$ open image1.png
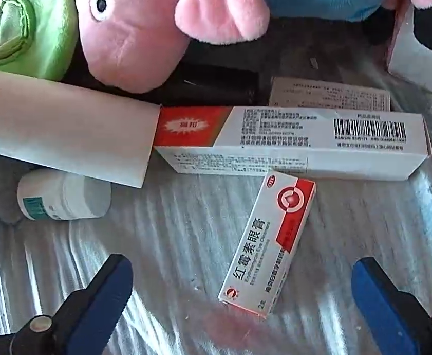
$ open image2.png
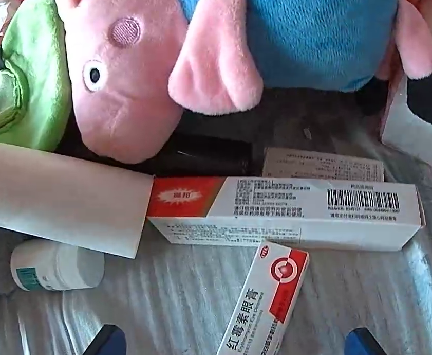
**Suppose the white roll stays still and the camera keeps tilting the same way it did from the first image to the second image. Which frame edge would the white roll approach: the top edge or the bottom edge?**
the bottom edge

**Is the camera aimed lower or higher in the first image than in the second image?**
lower

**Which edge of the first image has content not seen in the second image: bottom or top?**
bottom

